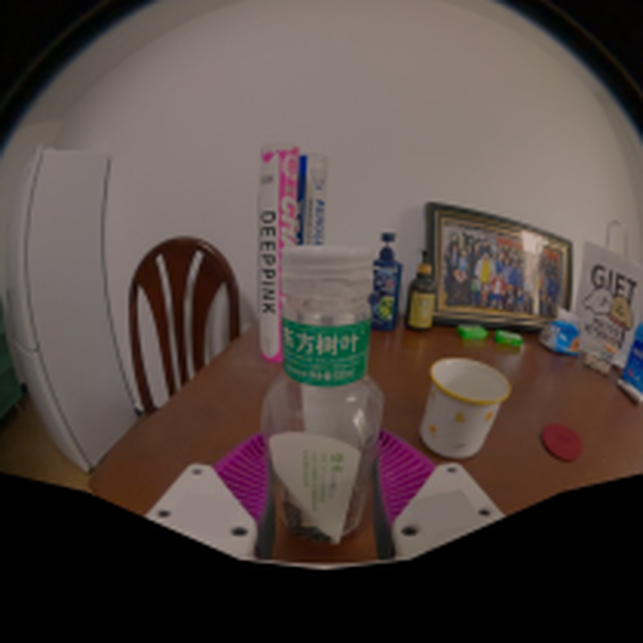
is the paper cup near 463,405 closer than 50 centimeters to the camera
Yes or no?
Yes.
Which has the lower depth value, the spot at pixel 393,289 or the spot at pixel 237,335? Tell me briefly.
The spot at pixel 393,289, by the look of it.
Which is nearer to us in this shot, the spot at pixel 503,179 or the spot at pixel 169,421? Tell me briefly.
That would be the spot at pixel 169,421.
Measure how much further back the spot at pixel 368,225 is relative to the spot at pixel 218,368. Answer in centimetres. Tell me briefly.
That's about 29.5 centimeters.
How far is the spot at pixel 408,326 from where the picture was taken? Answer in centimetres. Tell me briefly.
Looks like 65.5 centimeters.
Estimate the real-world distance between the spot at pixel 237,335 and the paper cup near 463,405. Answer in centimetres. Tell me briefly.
Close to 62.4 centimeters.
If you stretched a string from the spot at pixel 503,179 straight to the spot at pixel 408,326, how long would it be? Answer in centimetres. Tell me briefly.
roughly 61.0 centimeters
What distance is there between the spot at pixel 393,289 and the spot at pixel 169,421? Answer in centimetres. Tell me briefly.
The distance is about 52.6 centimeters.
